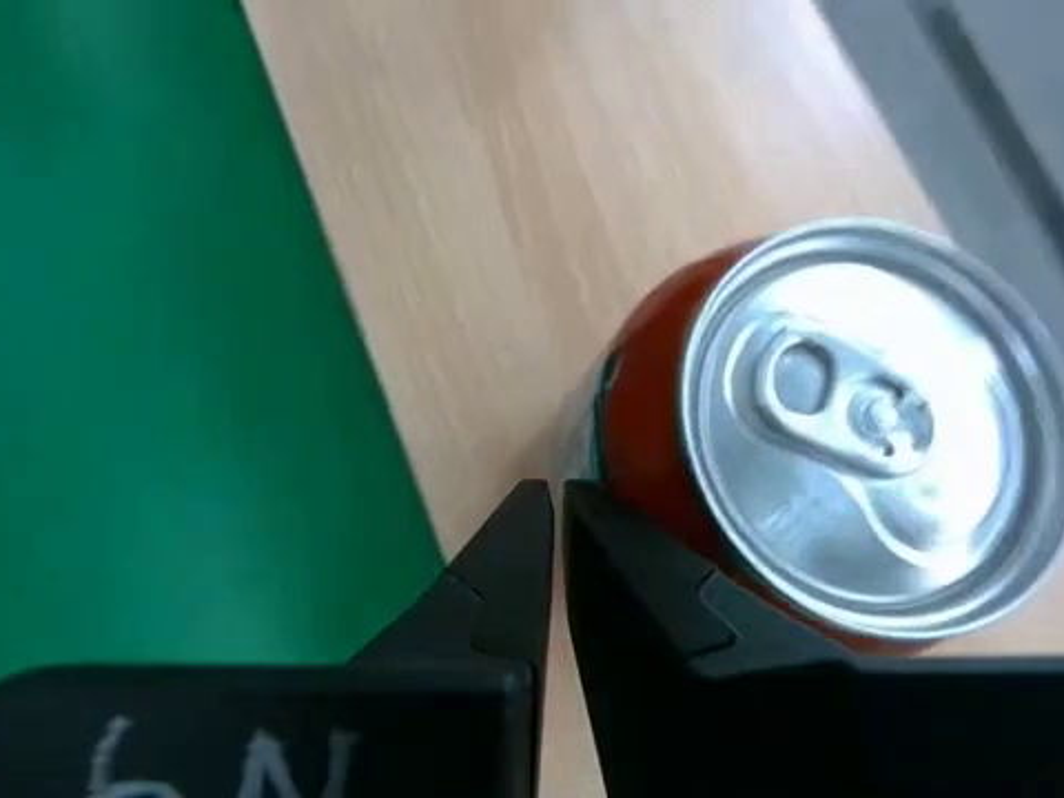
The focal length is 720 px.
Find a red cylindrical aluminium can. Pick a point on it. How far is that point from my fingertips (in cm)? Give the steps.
Where the fingertips would meet: pixel (570, 522), depth ≈ 10.9 cm
Red cylindrical aluminium can: pixel (843, 433), depth ≈ 9.2 cm
Forward = object depth − fingertip depth = 9.2 − 10.9 = -1.7 cm
Right of the fingertips ≈ 3.3 cm
Down from the fingertips ≈ -1.4 cm
Straight-line distance = √(forward² + right² + down²) = √((-1.7)² + 3.3² + (-1.4)²) = 4.0 cm
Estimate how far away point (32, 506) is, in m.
0.233
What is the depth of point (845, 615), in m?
0.088
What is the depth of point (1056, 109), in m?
1.393
